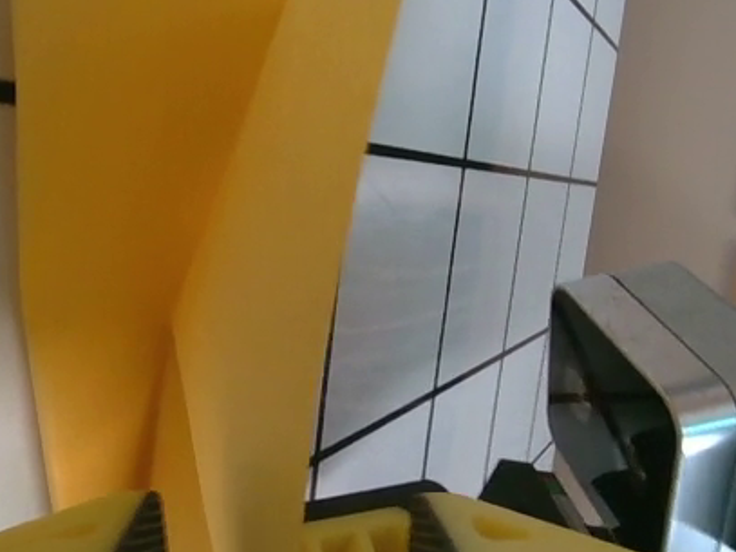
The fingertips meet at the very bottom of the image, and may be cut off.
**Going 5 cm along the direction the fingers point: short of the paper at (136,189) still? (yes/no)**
yes

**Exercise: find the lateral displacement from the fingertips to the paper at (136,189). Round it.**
left: 3 cm

